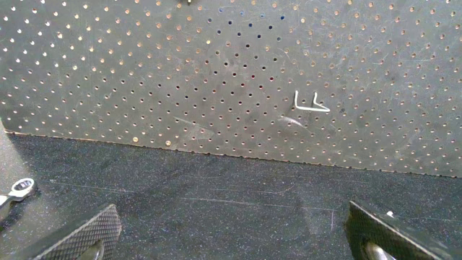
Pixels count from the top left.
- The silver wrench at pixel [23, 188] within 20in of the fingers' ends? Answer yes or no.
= yes
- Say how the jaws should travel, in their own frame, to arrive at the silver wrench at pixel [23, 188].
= left: 10.0in, down: 4.4in, forward: 5.2in
